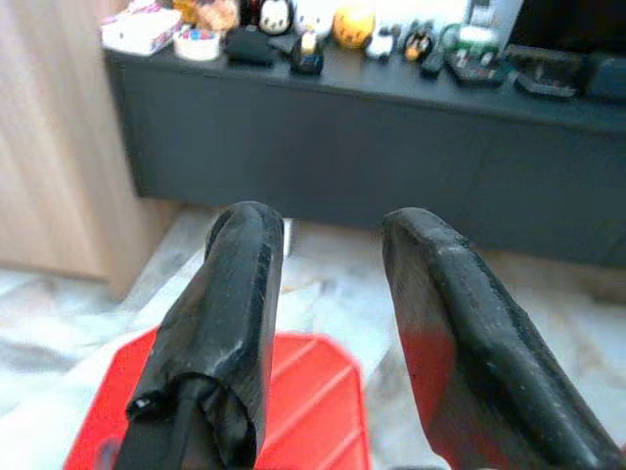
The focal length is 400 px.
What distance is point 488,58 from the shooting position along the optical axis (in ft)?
3.173

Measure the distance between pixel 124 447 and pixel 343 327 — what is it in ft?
3.106

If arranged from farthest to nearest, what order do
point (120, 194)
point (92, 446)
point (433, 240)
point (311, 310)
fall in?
point (311, 310)
point (120, 194)
point (92, 446)
point (433, 240)

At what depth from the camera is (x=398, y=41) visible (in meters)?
0.987

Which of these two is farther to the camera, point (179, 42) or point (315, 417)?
point (179, 42)

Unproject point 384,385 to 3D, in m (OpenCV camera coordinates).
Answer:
(0.162, 0.350, 0.868)

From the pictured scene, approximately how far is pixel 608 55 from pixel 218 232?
106.1 centimetres

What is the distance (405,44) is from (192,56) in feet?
1.663

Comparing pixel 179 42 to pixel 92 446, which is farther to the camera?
pixel 179 42

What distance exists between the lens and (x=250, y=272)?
6.5 centimetres

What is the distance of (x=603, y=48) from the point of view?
2.794ft

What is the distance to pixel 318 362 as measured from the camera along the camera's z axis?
0.416 meters

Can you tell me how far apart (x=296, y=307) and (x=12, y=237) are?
2.168 ft

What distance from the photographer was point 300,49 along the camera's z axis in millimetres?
772

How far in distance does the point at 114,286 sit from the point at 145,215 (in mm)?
191

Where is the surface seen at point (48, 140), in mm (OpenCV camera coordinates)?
(-464, -154, 685)

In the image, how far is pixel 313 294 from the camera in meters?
1.052

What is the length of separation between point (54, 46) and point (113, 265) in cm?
46.5

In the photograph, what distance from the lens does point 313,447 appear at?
0.348 m

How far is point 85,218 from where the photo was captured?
0.792m

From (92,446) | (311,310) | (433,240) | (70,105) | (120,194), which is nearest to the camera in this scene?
(433,240)

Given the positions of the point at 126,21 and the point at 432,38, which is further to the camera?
the point at 432,38

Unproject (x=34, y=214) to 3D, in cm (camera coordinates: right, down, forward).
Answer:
(-57.1, -2.7, 80.2)
